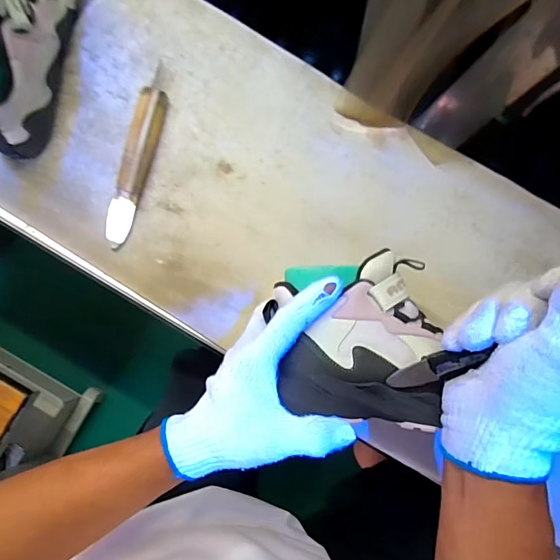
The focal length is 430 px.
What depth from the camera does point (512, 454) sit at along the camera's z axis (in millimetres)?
272

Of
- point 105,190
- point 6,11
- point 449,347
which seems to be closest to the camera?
point 449,347

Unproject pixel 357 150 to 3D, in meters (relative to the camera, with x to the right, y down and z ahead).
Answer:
(0.074, -0.126, 0.481)

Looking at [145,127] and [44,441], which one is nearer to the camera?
[145,127]

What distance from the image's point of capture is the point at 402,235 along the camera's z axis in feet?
1.54

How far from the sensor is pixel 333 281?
356mm

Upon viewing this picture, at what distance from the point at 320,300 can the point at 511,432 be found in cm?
15.3

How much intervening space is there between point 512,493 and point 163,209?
371mm

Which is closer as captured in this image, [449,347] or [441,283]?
[449,347]

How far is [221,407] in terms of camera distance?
0.33 m

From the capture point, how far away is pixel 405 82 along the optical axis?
0.45 metres

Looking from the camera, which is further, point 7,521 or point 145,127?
point 145,127

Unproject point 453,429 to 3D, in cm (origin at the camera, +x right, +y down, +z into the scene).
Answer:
(11.6, 10.4, 30.3)

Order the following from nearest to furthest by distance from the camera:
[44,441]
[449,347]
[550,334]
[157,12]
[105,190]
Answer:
[550,334]
[449,347]
[105,190]
[157,12]
[44,441]

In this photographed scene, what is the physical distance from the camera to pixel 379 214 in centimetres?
46.9

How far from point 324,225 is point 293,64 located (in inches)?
6.86

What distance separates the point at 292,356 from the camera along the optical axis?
35.0cm

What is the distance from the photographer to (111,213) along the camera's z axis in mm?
426

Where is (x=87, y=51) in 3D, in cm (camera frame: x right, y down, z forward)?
(-20.3, -23.3, 46.4)

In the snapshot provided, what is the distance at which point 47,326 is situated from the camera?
1144 millimetres

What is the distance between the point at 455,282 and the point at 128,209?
0.34 m

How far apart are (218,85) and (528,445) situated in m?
0.42

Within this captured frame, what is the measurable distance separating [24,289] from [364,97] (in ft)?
3.42
